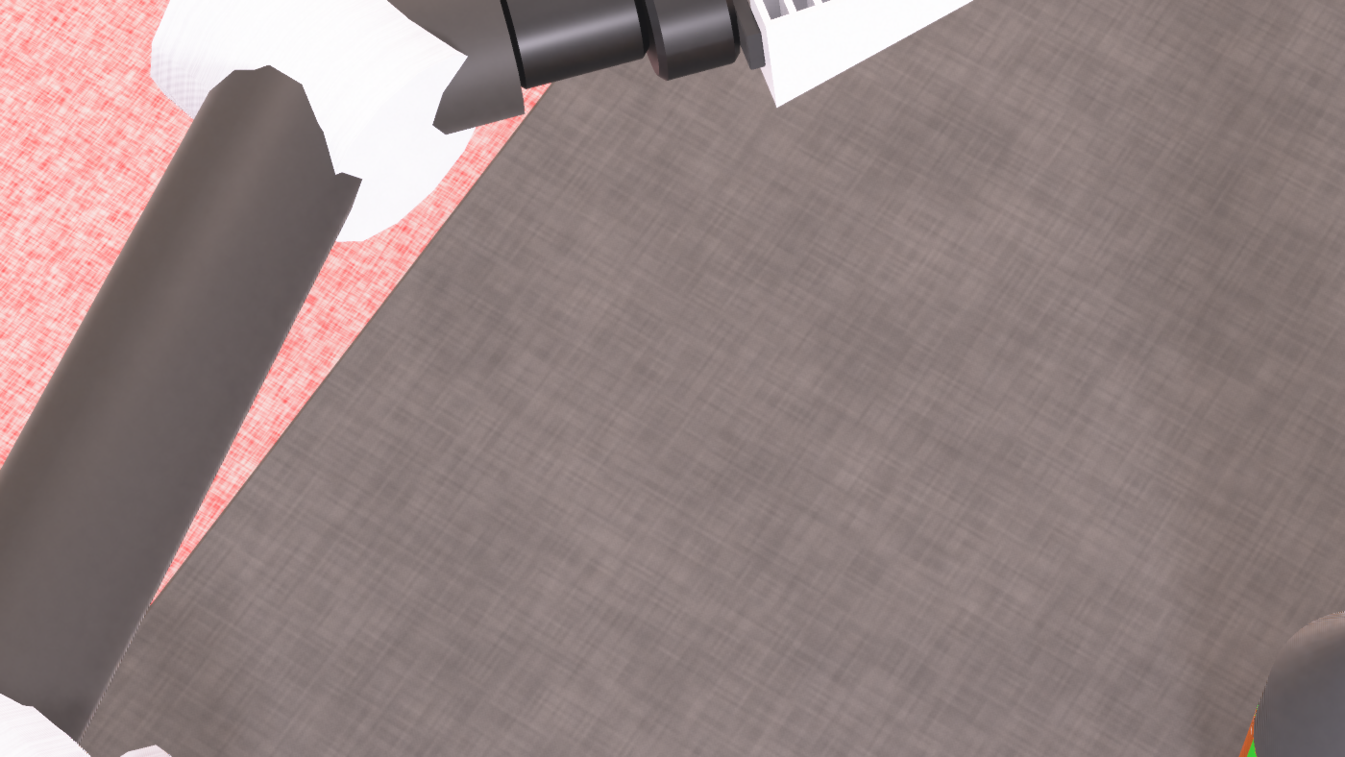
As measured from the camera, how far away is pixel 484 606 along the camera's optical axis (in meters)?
1.593

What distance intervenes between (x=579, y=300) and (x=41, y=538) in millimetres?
490

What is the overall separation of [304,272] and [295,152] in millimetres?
43

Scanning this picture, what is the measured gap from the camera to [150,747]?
1428 mm

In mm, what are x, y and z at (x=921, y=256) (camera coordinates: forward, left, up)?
(1674, -113, 56)

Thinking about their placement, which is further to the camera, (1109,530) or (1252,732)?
(1109,530)

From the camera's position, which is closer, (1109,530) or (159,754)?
(159,754)

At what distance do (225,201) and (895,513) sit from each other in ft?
1.396

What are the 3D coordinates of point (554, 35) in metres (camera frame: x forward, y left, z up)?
(1.358, 0.043, 0.126)

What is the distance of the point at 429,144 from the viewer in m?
1.369

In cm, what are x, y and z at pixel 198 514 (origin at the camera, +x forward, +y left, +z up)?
(243.2, 31.3, -9.0)

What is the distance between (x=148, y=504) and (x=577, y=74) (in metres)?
0.254

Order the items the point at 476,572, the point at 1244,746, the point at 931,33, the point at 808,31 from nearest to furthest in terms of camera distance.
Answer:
1. the point at 808,31
2. the point at 1244,746
3. the point at 476,572
4. the point at 931,33

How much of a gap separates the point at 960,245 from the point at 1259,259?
13.5 cm

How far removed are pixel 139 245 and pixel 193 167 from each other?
0.123 feet

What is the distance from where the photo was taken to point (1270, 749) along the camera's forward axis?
1.377 meters

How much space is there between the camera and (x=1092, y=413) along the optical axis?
5.369ft

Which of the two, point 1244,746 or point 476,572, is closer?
point 1244,746

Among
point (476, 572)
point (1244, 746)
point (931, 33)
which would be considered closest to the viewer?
point (1244, 746)

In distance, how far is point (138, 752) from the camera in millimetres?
1419

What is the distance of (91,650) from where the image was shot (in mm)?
1205

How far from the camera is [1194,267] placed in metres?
1.671

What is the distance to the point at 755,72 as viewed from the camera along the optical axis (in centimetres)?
171.9
